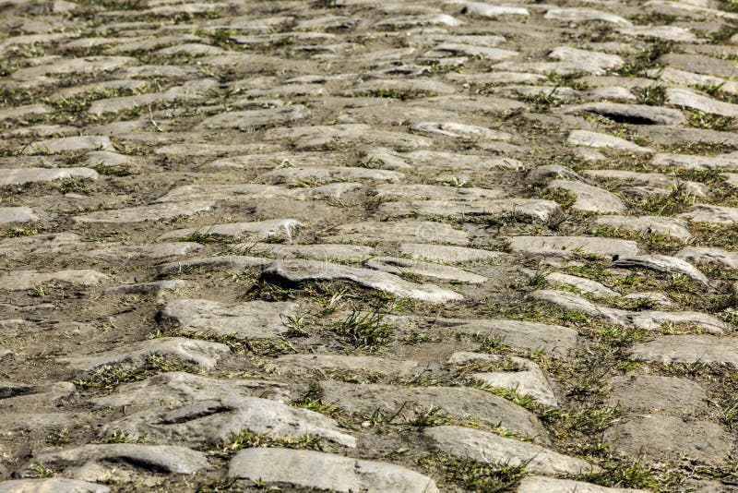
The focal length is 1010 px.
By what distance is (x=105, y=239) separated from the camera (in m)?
3.64

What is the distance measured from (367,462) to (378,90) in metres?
3.37

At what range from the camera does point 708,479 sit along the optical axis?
2.28m

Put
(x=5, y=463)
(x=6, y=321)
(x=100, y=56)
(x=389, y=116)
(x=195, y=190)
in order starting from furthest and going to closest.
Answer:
(x=100, y=56), (x=389, y=116), (x=195, y=190), (x=6, y=321), (x=5, y=463)

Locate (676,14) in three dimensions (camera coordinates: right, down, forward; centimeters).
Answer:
(212, -160, 694)

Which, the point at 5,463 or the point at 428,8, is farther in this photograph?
the point at 428,8

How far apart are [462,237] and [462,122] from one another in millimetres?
1327

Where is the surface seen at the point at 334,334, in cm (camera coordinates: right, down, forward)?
(-10, 25, 287)

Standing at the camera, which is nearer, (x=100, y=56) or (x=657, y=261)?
(x=657, y=261)

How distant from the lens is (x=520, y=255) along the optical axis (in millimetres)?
3498

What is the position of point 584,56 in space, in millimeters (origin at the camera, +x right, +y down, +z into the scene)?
(1243, -1094, 5809)

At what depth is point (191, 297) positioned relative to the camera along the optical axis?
3.08m

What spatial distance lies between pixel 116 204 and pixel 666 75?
3.17 metres

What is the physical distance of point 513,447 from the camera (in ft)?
7.64

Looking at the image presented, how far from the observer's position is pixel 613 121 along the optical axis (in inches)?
195

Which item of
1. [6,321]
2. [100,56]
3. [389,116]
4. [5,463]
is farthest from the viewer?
[100,56]

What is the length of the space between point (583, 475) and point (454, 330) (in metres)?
0.75

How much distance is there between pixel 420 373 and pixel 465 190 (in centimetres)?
153

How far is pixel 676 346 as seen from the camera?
291cm

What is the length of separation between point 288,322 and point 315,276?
0.28 meters

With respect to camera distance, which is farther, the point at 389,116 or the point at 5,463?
the point at 389,116

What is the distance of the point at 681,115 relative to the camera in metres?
5.02

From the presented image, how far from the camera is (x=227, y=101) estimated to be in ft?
17.2
